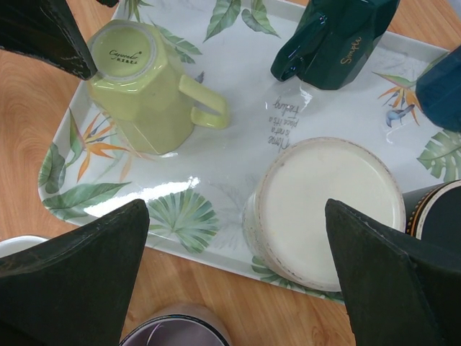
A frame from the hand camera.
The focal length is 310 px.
Query: which object is farther from the fingertips, the dark green mug @ column 324, row 54 or the leaf-print tray @ column 194, row 183? just the name please.
Result: The dark green mug
Query: in the image, relative to the handle @ column 288, row 61, is the leaf-print tray @ column 194, row 183 left or right?
Result: Left
Query: To reach the handle @ column 288, row 61, which vertical direction in the picture must the leaf-print tray @ column 194, row 183 travel?
Result: Up
